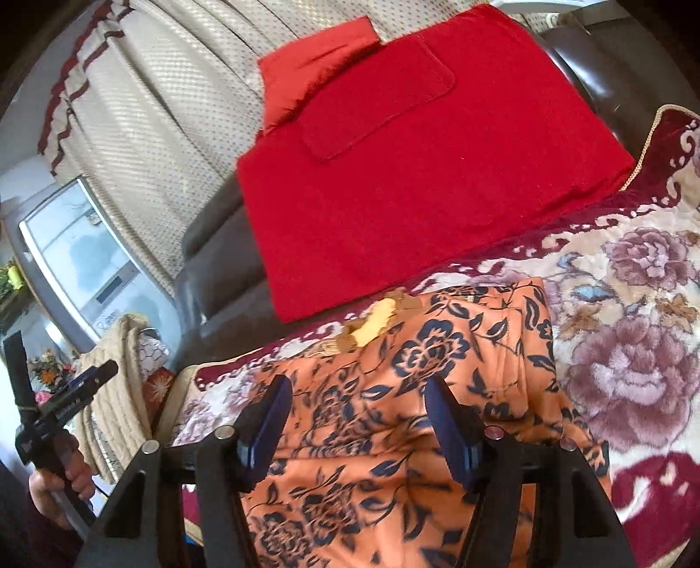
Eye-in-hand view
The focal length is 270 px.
* **the surface at (434, 278) camera depth (inches):** 16
* **distance camera to the surface at (131, 299) (inches):** 38
* **depth at the surface at (428, 82) (inches):** 15
* **foreground pick, the surface at (522, 408) vs the surface at (140, 225):** surface at (522, 408)
* **measured depth of the surface at (174, 250) (inches):** 42
